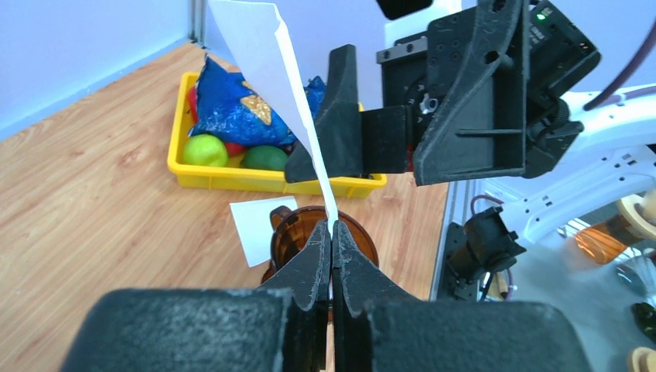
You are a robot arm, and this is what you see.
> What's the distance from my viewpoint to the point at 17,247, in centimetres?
Roughly 41.6 centimetres.
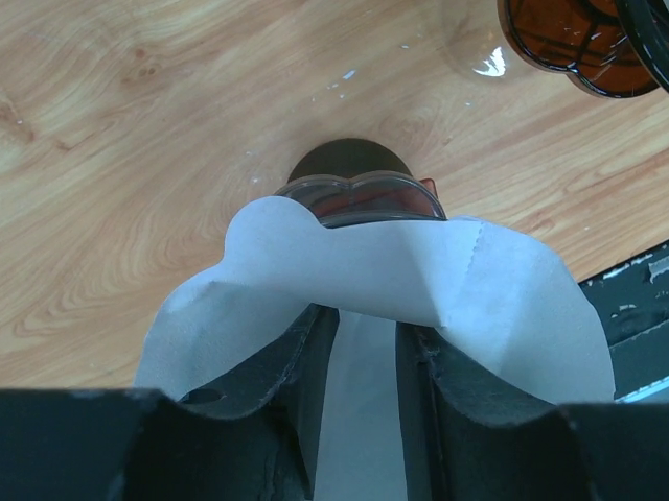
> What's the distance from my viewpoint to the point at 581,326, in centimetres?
Roughly 12.0 centimetres.
